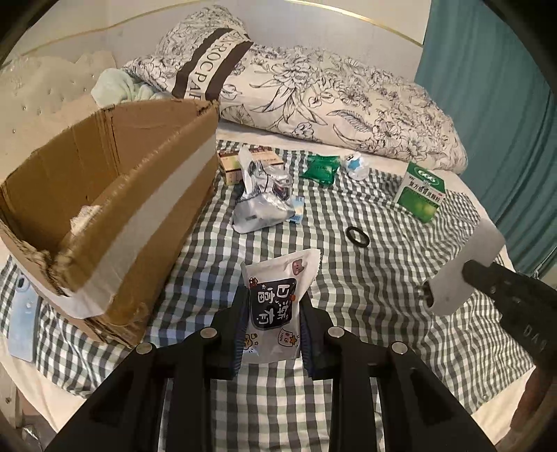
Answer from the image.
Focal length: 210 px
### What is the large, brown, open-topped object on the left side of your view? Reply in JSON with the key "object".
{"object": "cardboard box"}

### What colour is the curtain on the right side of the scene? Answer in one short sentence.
The curtain is teal.

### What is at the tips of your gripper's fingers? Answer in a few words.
A whitish packet with a dark patch

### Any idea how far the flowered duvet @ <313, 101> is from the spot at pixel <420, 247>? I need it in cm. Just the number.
40.2

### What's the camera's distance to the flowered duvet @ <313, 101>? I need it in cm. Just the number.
43.4

